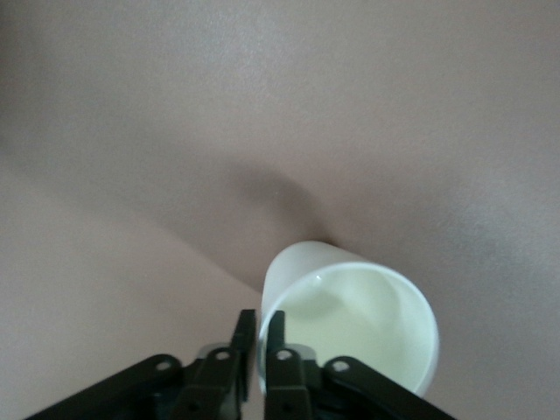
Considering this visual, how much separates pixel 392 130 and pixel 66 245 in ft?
0.760

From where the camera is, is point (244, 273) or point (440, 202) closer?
point (440, 202)

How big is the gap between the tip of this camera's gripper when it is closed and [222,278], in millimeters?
77

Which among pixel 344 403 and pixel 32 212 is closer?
pixel 344 403

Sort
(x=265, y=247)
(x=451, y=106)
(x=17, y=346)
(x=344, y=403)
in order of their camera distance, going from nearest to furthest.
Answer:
(x=344, y=403) → (x=451, y=106) → (x=265, y=247) → (x=17, y=346)

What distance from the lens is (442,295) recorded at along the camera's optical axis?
22.2 centimetres

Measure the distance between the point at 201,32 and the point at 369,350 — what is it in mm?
204

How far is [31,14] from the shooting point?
0.201 metres

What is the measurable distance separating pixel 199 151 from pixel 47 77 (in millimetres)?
105

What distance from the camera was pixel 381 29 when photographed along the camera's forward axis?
186 mm

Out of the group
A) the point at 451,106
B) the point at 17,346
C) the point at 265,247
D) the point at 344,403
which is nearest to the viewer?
the point at 344,403

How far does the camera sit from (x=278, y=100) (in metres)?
0.201

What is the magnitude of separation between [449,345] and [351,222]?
111 millimetres

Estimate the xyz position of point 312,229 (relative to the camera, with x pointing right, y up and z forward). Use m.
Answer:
(0.019, -0.010, 0.219)

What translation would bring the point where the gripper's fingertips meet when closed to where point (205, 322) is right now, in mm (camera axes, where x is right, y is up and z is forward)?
(-45, -16, 79)

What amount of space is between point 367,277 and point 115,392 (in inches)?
6.00

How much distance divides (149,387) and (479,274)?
20.3 centimetres

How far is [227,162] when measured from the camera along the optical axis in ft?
0.698

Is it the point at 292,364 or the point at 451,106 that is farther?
the point at 451,106

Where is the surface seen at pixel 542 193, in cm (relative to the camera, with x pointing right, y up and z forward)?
(15.5, 1.2, 20.0)

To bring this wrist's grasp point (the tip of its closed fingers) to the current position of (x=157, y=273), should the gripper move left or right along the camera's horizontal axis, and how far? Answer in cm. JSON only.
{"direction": "left", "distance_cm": 7.8}

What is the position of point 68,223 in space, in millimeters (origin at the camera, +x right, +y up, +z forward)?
(-148, -7, 233)

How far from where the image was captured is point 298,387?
9.5cm

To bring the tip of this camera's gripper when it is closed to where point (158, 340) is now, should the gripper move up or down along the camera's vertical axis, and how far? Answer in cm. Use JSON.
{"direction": "down", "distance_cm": 3.2}

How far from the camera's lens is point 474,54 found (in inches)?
7.29

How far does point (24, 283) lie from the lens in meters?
0.249

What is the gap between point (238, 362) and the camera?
0.117m
